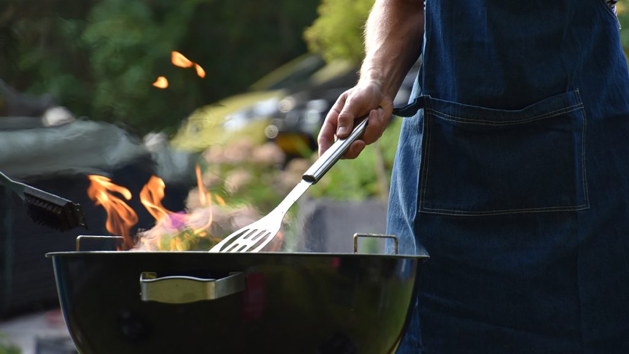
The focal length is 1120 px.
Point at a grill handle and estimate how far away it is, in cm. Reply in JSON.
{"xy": [187, 287], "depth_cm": 143.3}
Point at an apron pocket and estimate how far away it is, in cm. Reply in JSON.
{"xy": [503, 158], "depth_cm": 175.4}
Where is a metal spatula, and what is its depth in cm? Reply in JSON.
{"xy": [276, 217], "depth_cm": 163.0}
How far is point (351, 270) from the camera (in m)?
1.480
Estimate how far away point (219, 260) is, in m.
1.444
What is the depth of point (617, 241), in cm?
177.3
